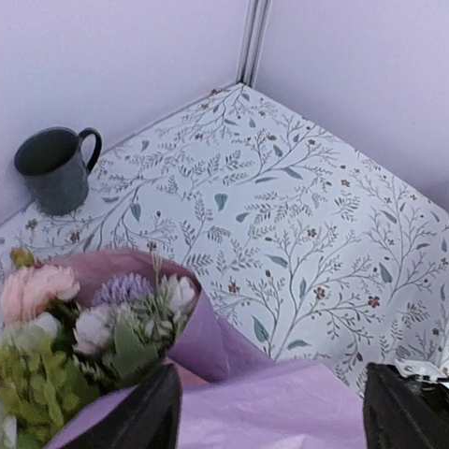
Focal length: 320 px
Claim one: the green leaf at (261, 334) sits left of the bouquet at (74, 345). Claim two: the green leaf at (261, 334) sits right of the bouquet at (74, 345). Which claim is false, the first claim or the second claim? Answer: the first claim
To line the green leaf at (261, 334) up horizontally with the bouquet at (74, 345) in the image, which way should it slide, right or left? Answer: left
